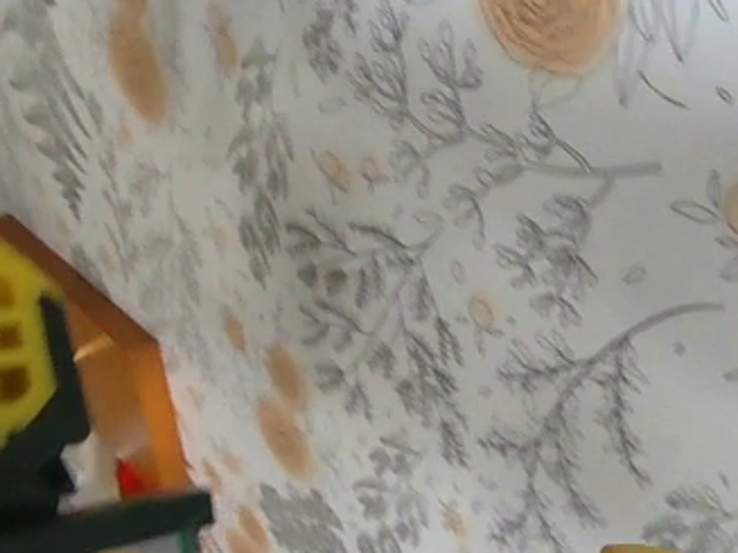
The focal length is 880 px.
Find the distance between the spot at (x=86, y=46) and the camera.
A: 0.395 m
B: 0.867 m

A: 0.395 m

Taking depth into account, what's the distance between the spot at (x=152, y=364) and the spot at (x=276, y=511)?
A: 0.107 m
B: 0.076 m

A: 0.107 m

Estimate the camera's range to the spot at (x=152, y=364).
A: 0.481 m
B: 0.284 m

A: 0.481 m

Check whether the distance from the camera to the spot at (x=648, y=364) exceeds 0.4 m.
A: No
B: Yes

A: No

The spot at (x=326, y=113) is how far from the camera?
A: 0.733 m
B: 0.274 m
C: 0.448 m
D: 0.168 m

B: 0.274 m

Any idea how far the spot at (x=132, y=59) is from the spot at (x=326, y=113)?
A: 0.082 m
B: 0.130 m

B: 0.130 m

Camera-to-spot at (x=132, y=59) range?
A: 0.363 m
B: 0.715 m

A: 0.363 m

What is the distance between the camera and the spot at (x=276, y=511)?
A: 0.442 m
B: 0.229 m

A: 0.442 m

